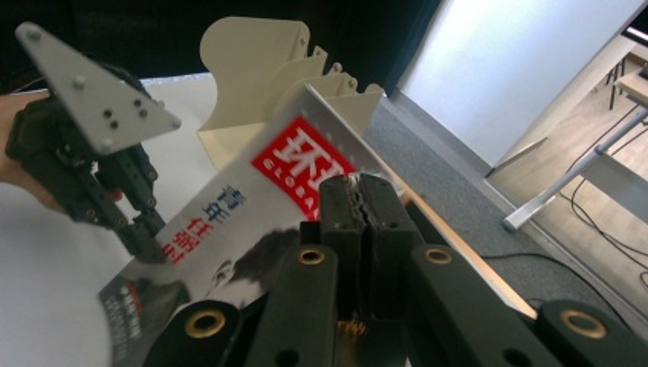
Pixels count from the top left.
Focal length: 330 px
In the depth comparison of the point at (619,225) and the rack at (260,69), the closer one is the rack at (260,69).
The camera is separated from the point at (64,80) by 17.7 cm.
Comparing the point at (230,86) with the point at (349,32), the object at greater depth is the point at (349,32).
